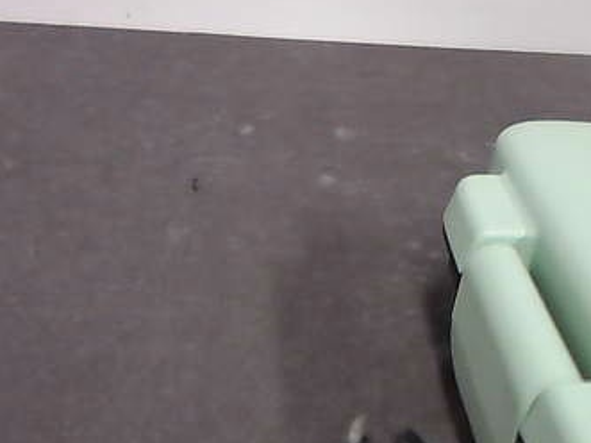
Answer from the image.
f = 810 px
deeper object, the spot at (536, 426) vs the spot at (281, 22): spot at (281, 22)
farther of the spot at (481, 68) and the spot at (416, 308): spot at (481, 68)
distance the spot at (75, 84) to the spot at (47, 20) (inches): 5.6
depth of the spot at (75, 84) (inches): 23.1
